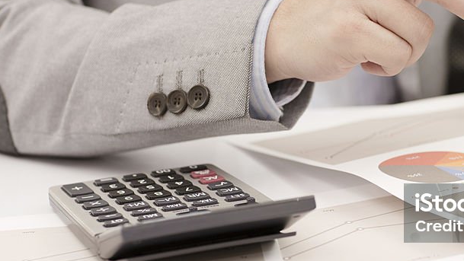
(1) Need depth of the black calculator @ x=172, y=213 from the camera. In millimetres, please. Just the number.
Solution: 578
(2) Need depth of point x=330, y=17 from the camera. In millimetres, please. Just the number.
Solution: 647
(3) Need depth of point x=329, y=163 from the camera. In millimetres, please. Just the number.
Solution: 688
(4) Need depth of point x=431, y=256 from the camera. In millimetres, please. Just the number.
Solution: 560
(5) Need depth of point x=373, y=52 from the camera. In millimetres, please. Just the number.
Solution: 645
